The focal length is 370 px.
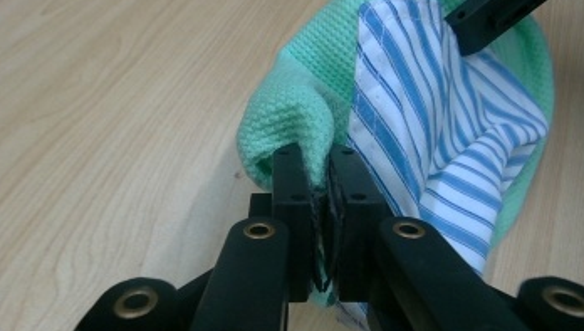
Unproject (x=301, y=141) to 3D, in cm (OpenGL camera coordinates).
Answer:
(0.3, 0.6, -10.2)

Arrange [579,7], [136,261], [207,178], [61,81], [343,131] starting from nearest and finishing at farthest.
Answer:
[343,131] < [136,261] < [207,178] < [61,81] < [579,7]

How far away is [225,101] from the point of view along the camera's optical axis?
8.36 inches

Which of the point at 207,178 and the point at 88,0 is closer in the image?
the point at 207,178

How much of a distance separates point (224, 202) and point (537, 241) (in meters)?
0.153

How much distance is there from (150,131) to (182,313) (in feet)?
0.514

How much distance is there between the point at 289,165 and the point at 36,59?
21.7 cm

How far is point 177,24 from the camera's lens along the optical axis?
0.806ft

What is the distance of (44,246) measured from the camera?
0.542 ft

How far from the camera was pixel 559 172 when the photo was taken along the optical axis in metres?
0.196

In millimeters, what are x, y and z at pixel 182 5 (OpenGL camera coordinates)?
(-77, 111, -256)

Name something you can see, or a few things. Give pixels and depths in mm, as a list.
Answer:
- striped panel (443, 121): 131 mm

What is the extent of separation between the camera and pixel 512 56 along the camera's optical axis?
6.79 inches

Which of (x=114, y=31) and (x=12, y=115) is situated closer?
(x=12, y=115)

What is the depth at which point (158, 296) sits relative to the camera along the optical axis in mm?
60

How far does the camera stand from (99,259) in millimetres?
163

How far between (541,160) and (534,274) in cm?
6.7

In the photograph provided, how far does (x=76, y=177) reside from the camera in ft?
0.605
